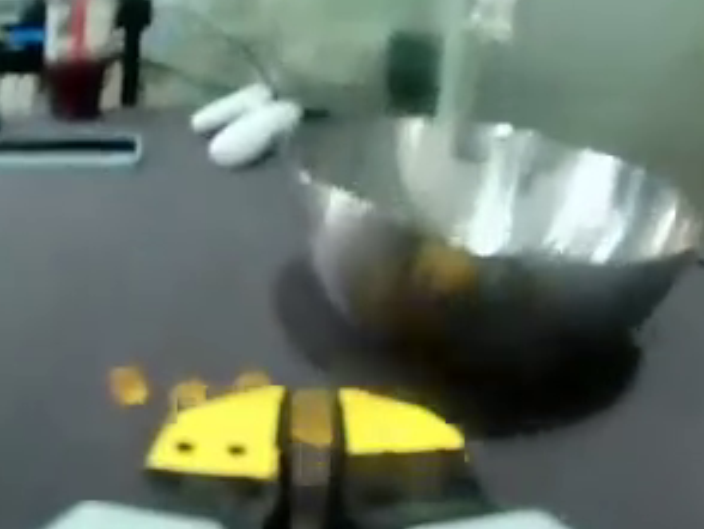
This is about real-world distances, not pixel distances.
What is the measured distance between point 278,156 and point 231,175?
0.087 meters

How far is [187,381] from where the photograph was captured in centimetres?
20.1

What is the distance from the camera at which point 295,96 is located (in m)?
0.891

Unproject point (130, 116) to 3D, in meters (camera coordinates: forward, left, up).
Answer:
(0.615, 0.300, 0.193)

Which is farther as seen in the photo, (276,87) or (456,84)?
(276,87)

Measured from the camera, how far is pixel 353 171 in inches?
10.72

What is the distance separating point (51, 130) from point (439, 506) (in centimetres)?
58.2

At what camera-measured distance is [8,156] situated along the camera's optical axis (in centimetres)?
37.8

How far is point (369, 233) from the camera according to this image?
0.158 metres

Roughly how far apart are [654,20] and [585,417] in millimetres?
428

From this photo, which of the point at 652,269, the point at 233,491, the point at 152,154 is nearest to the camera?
the point at 233,491

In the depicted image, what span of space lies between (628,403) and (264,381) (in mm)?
170

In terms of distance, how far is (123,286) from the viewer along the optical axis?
0.835 ft

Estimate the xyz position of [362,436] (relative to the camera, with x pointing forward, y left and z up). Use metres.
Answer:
(0.095, -0.003, -0.034)

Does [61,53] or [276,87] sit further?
[276,87]

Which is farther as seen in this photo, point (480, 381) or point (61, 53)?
point (61, 53)

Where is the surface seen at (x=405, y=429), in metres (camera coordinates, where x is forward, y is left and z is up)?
(0.100, -0.011, -0.034)

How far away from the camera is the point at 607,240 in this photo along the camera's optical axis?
249 millimetres

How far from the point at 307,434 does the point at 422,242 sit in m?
0.093

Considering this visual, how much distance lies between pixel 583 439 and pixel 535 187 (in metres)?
0.153

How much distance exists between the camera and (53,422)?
162mm

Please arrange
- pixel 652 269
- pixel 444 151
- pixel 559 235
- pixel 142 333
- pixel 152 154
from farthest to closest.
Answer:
pixel 152 154
pixel 444 151
pixel 559 235
pixel 142 333
pixel 652 269

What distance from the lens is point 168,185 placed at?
39.8cm
